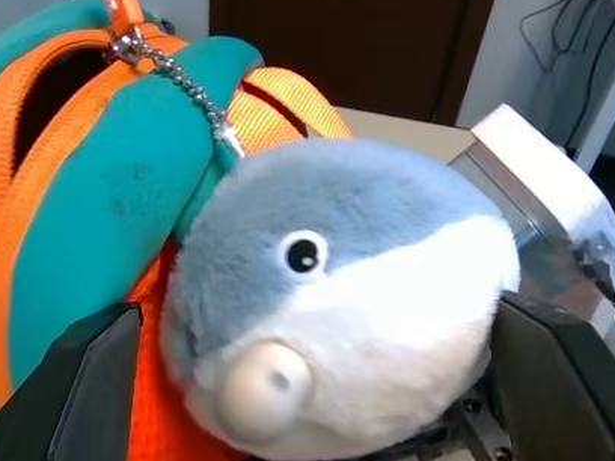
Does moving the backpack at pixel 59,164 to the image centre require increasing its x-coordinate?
yes

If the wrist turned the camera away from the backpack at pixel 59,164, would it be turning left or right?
right

